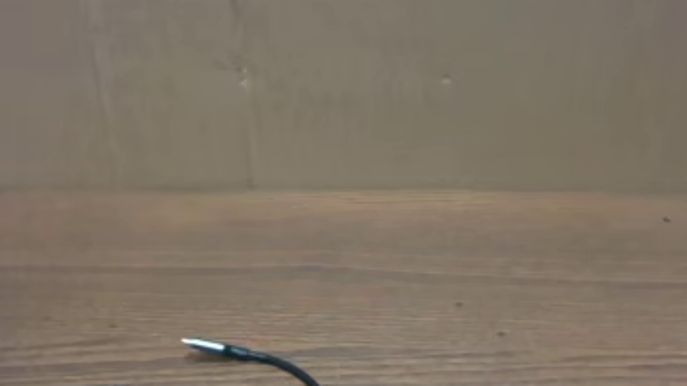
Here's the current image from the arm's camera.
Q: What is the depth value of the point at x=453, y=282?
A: 473 mm.
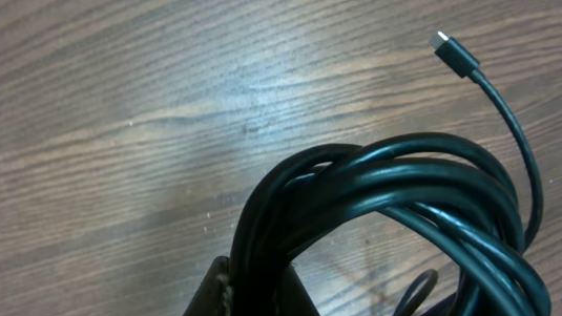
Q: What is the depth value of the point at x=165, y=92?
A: 247 mm.
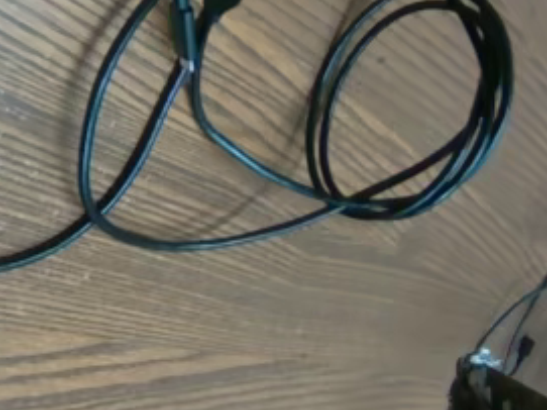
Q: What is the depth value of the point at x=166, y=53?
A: 270 mm.
